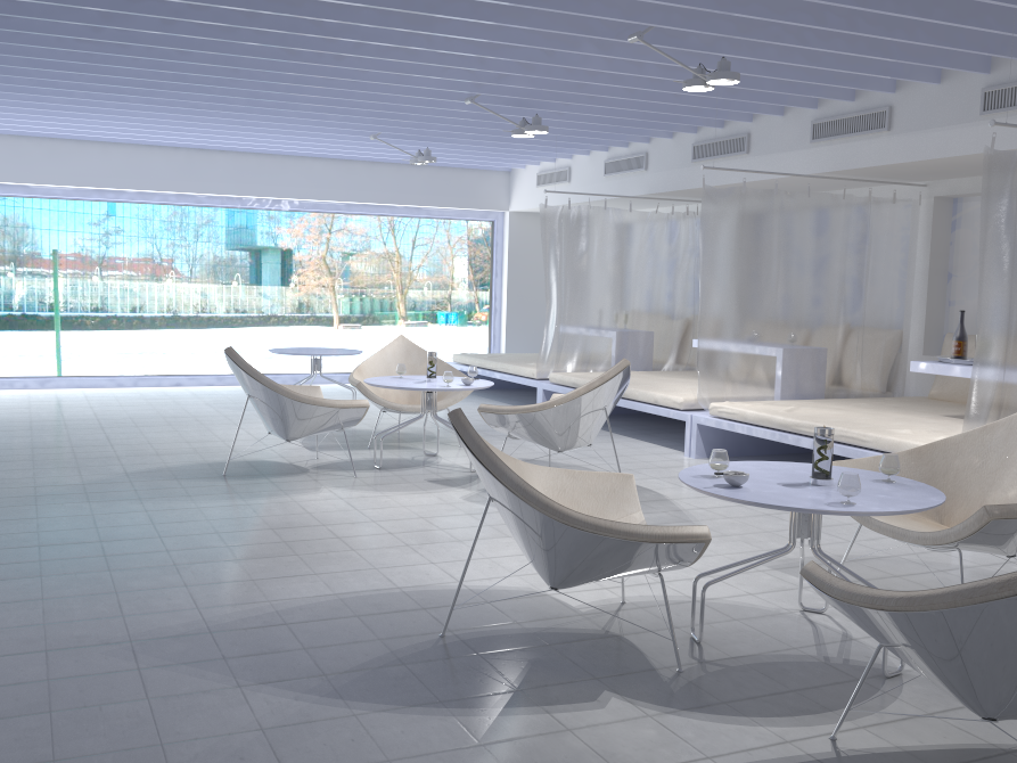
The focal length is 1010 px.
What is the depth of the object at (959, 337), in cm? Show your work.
Opposite edges: (960, 310), (959, 359)
Actual size ≈ 30.1 cm
Size in the image = sqrt((960 - 959)^2 + (359 - 310)^2) = 49 px
Distance from the camera = focal length * actual size / size in the image = 1010 * 30.1 / 49 = 620.4 cm
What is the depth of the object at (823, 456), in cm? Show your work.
Opposite edges: (824, 426), (821, 480)
Actual size ≈ 17.6 cm
Size in the image = sqrt((824 - 821)^2 + (480 - 426)^2) = 54 px
Distance from the camera = focal length * actual size / size in the image = 1010 * 17.6 / 54 = 329.2 cm
